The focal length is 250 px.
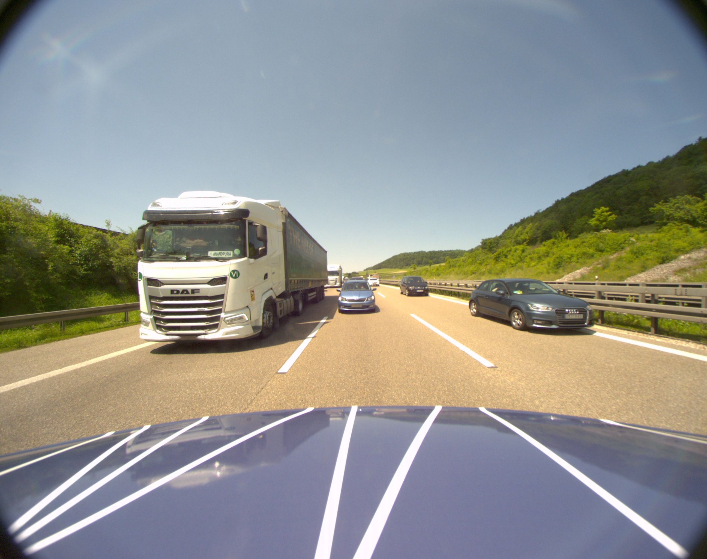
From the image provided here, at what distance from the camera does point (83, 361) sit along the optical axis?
5427 millimetres

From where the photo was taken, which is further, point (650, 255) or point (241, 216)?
point (650, 255)

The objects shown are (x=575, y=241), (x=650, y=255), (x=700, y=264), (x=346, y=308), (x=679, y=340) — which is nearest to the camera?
(x=679, y=340)

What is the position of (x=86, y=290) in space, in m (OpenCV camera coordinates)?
(-12.96, 0.42, 11.99)

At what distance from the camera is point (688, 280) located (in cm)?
2209

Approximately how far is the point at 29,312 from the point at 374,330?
41.6 ft

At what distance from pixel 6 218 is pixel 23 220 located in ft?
1.44

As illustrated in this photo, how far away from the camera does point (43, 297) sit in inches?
354

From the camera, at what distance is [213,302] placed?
5.16 metres

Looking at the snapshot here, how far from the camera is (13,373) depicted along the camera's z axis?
4.80 metres

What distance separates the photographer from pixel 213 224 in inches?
202

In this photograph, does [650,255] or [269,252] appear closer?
[269,252]

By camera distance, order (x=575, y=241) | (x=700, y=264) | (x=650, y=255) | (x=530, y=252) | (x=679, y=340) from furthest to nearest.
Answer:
1. (x=530, y=252)
2. (x=575, y=241)
3. (x=650, y=255)
4. (x=700, y=264)
5. (x=679, y=340)

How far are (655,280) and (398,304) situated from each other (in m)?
28.7

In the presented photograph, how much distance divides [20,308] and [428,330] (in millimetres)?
14400

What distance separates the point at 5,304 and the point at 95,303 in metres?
3.18

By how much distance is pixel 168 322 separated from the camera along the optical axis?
5192mm

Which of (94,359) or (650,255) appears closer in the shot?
(94,359)

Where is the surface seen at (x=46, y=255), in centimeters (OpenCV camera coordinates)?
(-1158, -101, 933)

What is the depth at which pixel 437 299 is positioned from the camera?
17679mm

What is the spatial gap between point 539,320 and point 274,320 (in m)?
7.08

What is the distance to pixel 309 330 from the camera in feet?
26.4

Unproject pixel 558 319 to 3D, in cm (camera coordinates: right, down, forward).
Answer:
(515, 94, 627)
